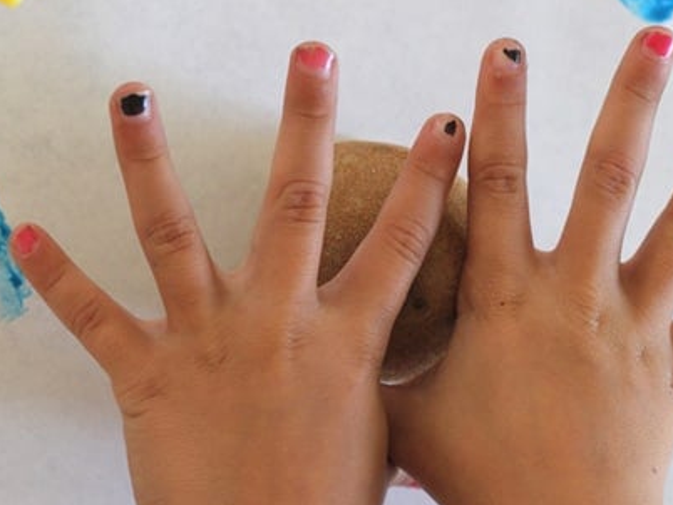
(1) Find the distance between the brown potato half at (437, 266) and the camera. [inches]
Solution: approximately 16 in
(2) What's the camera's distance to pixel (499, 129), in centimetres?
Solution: approximately 41 cm
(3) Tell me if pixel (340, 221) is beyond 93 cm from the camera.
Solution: no
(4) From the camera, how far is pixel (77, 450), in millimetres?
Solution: approximately 444 mm
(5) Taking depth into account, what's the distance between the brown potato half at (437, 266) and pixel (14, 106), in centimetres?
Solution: approximately 13 cm
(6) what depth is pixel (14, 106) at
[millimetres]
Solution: approximately 444 mm
